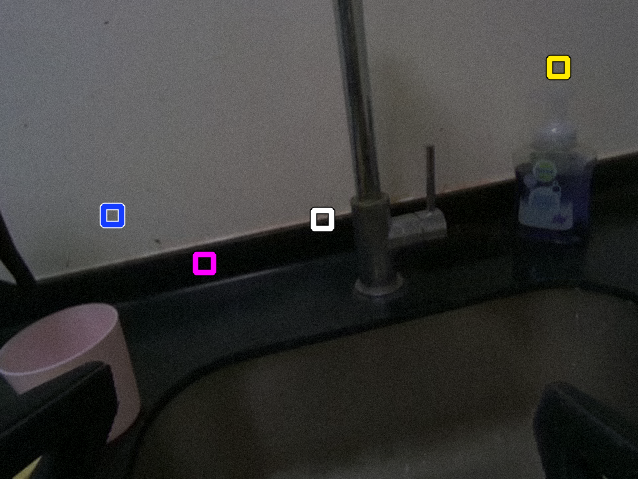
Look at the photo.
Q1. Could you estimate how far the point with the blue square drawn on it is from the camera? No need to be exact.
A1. 48 cm.

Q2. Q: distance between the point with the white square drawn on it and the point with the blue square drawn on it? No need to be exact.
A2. 23 cm.

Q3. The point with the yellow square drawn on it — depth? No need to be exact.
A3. 52 cm.

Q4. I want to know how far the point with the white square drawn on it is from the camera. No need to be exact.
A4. 52 cm.

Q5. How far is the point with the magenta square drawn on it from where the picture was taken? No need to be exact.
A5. 51 cm.

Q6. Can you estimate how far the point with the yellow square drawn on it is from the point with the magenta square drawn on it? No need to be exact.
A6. 49 cm.

